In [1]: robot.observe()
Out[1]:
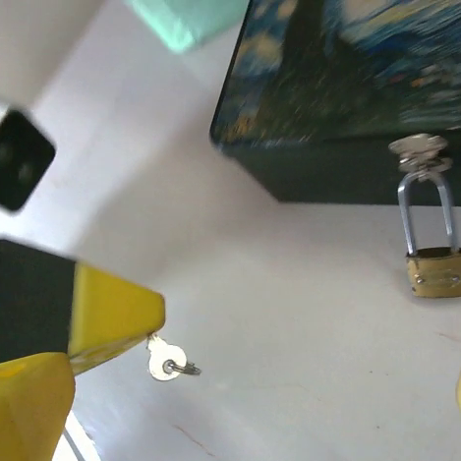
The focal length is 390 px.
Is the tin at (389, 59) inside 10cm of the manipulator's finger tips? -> No.
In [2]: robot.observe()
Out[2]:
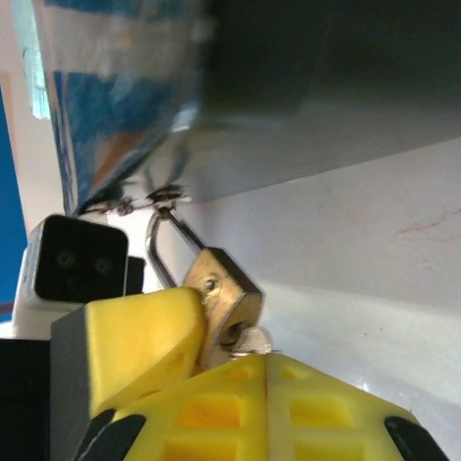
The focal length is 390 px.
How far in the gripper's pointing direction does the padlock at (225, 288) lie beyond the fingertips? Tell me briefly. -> Approx. 1.9cm.
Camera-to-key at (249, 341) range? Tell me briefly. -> Roughly 10.7cm from the viewpoint.
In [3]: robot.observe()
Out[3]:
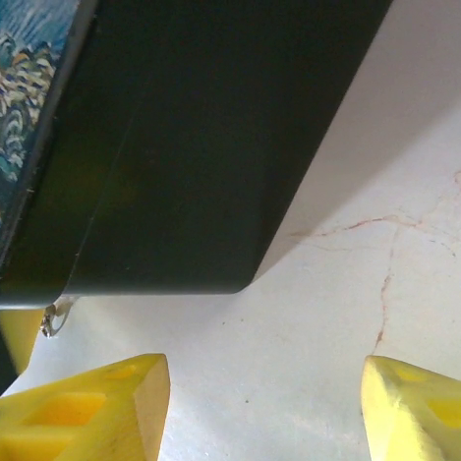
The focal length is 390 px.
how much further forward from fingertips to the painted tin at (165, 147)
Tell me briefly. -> I'd say 1.7cm.
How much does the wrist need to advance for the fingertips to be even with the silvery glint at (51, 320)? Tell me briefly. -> That'd be 10.7cm.
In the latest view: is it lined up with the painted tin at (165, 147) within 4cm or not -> No.
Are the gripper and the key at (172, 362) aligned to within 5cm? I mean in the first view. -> No.
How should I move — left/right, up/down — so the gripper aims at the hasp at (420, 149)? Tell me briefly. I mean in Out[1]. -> 7.1cm to the right and 2.8cm up should do it.
